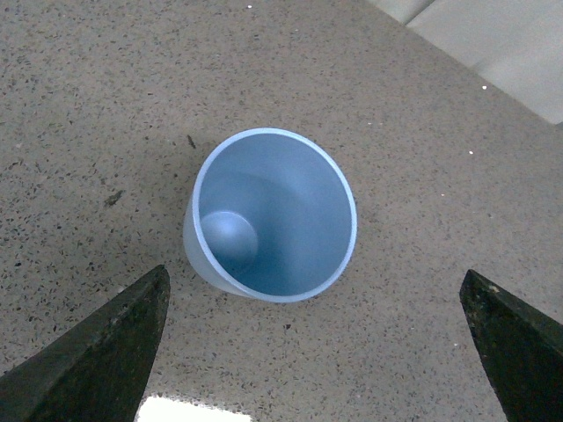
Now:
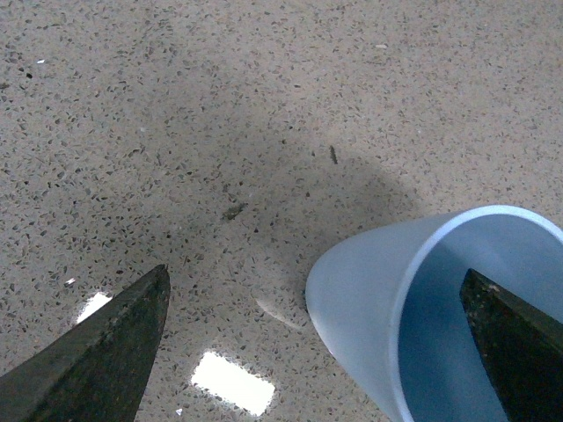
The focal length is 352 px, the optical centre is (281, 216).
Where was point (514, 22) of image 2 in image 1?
[319, 25]
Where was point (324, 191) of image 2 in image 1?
[188, 170]
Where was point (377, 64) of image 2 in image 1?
[214, 69]
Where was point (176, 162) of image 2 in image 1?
[54, 167]
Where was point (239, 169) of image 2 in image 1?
[112, 164]
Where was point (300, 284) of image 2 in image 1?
[182, 246]
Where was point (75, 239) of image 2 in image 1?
out of view
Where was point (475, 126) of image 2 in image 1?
[304, 104]
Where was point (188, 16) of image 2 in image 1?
[43, 51]
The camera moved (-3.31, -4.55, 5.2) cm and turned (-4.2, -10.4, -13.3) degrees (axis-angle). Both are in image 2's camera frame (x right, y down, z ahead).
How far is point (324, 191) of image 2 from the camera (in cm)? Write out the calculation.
In image 1: (188, 170)
Lens distortion: small
Corrected for the turn = (188, 170) rotated by (4.2, 10.4, 13.3) degrees = (268, 133)
Disparity in y = 133 - 191 = -58 px
Pixels from centre = 133 - 216 = -83 px
Depth = (focal length × move down - pixels from centre × move ahead) / disparity = (352 × (-4.55) - (-83) × 5.2) / (-58) = (-1601.6 - (-431.6)) / (-58) = -1170 / (-58) = 20.2 cm
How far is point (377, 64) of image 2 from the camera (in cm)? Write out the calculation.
In image 1: (214, 69)
Lens distortion: small
Corrected for the turn = (214, 69) rotated by (4.2, 10.4, 13.3) degrees = (316, 35)
Disparity in x = 316 - 377 = -61 px
Pixels from centre = 316 - 281 = 35 px
Depth = (focal length × move right - pixels from centre × move ahead) / disparity = (352 × (-3.31) - 35 × 5.2) / (-61) = (-1165.12 - 182) / (-61) = -1347.12 / (-61) = 22.1 cm
